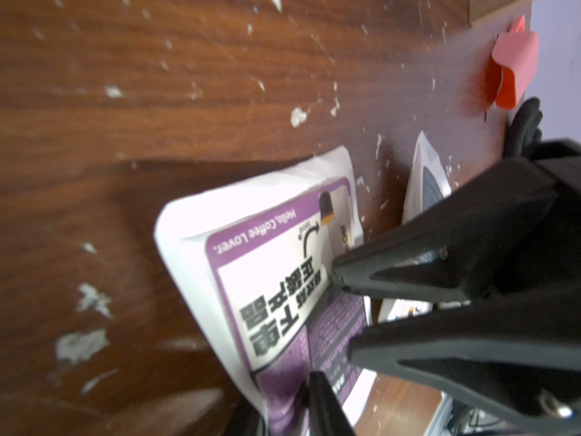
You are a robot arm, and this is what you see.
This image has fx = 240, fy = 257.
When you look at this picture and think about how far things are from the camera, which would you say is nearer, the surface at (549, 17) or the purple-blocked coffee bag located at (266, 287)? purple-blocked coffee bag located at (266, 287)
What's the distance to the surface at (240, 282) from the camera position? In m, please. 0.072
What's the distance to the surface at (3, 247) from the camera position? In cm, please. 4.7
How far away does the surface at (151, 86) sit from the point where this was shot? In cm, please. 6.5
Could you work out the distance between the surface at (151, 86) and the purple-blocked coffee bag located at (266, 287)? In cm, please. 6.1
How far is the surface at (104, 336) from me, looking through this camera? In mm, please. 58
